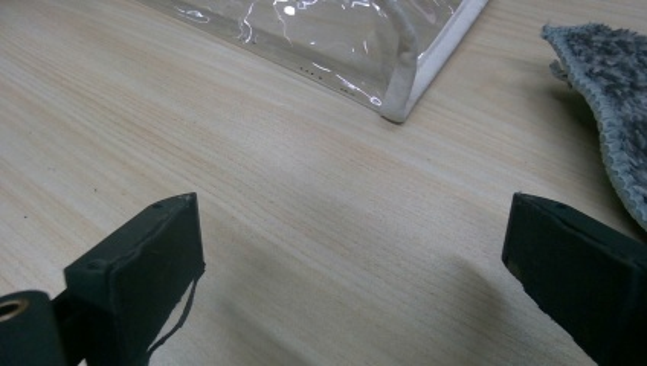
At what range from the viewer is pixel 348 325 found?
100mm

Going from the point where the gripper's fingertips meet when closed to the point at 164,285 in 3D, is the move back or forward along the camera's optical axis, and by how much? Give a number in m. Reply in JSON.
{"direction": "back", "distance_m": 0.045}

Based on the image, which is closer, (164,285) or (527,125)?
(164,285)

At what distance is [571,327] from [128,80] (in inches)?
7.61

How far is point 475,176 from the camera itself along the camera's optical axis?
125 millimetres

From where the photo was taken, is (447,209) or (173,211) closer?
(173,211)

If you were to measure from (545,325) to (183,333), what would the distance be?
0.11 metres

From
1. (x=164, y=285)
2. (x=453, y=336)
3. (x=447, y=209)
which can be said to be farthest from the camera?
(x=447, y=209)

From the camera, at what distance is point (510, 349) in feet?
0.31

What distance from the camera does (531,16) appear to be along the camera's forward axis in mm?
174

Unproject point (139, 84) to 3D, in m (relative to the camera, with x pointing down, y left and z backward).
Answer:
(-0.048, 0.090, -0.162)

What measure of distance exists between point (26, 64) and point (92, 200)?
0.11 meters

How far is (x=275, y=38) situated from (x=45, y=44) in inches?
5.06

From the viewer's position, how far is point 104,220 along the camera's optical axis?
123 mm

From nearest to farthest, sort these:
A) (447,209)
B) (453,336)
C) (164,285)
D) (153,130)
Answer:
(164,285) < (453,336) < (447,209) < (153,130)

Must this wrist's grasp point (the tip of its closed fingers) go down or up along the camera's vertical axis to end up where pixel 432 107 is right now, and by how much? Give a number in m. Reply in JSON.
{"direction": "up", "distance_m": 0.039}

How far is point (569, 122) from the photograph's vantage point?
0.447ft

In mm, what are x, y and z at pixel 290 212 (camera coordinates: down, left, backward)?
(11, 12, -121)

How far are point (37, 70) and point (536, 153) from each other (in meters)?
0.24

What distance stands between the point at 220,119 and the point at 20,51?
131mm

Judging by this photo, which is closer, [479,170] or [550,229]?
[550,229]

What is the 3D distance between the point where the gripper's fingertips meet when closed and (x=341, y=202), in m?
0.01

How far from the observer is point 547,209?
7.2cm

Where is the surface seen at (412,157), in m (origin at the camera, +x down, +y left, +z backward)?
(-0.010, -0.035, -0.131)

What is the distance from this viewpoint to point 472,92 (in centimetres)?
14.8

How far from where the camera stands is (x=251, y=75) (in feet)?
0.53

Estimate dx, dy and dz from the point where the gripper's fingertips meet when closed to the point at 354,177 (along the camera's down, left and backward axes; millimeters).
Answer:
(-8, -3, -15)
